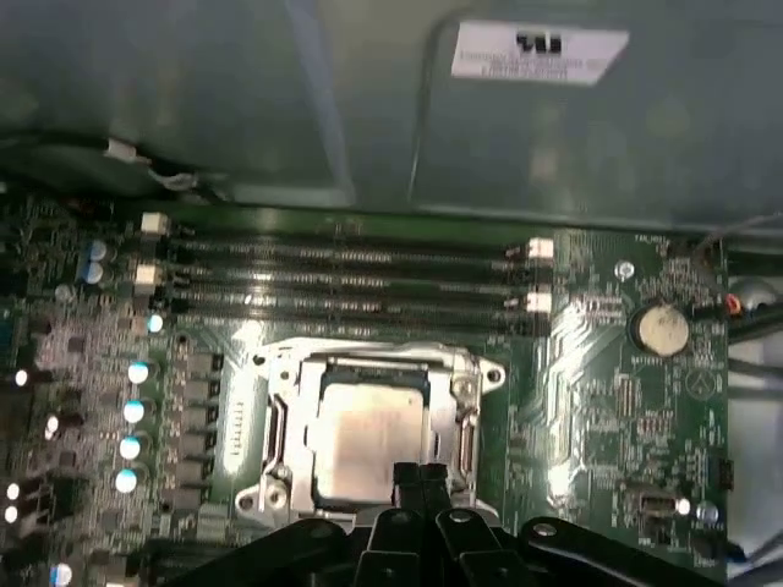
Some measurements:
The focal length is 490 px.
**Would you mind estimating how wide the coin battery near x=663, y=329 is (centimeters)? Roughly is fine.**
2 cm

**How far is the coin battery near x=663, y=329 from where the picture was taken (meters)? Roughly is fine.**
0.19 m

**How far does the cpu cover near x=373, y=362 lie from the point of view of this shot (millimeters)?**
191 mm

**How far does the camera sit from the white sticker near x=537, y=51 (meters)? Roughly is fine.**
0.09 m

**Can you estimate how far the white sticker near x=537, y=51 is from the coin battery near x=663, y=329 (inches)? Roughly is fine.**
6 in

